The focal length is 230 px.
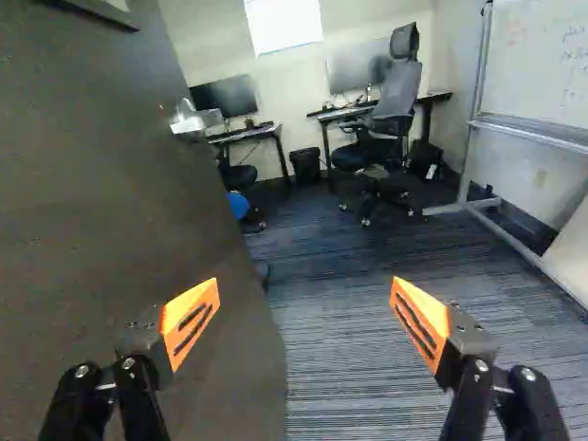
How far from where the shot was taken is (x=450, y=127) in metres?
2.15

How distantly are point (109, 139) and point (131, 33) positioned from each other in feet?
0.69

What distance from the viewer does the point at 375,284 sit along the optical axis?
1253 mm

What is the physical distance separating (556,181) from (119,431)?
1.91m

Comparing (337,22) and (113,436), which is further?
(337,22)

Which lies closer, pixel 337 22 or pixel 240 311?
pixel 240 311

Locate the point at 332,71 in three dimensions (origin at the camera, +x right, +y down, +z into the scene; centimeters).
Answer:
(39.1, -151.4, 236.9)

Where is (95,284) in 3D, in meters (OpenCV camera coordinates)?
(-0.183, 0.060, 0.208)

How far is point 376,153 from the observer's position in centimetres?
161.1

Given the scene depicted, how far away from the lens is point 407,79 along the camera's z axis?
4.959ft

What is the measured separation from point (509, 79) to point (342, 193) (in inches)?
58.33

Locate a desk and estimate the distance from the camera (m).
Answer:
(433, 99), 2.133 m

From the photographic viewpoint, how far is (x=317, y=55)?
7.899ft

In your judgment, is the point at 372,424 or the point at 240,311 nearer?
the point at 240,311

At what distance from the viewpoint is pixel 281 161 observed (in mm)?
2848

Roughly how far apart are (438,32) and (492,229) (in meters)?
2.00

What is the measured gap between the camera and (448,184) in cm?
213.7

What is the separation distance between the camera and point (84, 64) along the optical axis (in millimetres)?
249
